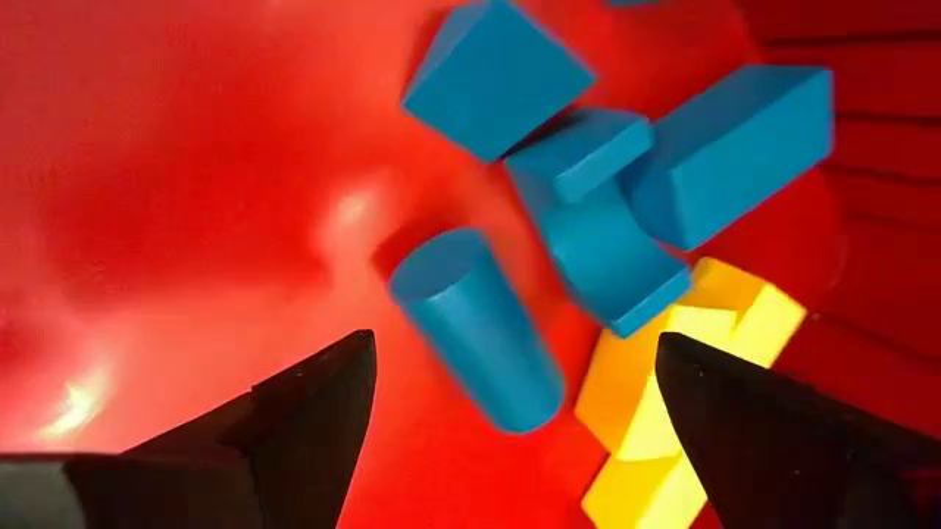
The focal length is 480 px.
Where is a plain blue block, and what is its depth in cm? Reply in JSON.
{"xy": [456, 299], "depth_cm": 11.9}
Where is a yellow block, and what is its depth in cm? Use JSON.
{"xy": [644, 494], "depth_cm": 19.7}
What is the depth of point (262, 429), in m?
0.063
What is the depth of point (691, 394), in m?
0.092
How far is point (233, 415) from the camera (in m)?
0.066
